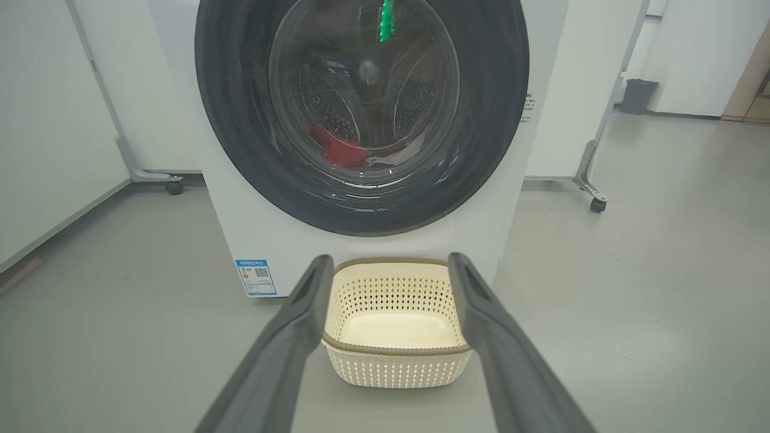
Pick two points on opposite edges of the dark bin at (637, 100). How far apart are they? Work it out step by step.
Actual span ≈ 28.7 cm
Endpoints: (634, 114), (643, 80)
Span in pixels = √((643 - 634)² + (114 - 80)²) = 35 px
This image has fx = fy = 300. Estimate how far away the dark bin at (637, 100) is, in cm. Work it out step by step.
Distance = focal length · actual span / span in pixels = 300 · 28.7 / 35 = 246.0 cm
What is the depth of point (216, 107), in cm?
42.0
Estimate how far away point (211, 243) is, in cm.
82.3
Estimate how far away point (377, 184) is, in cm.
52.3
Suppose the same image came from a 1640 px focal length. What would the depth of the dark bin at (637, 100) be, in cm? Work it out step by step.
Distance = focal length · actual span / span in pixels = 1640 · 28.7 / 35 = 1344.8 cm
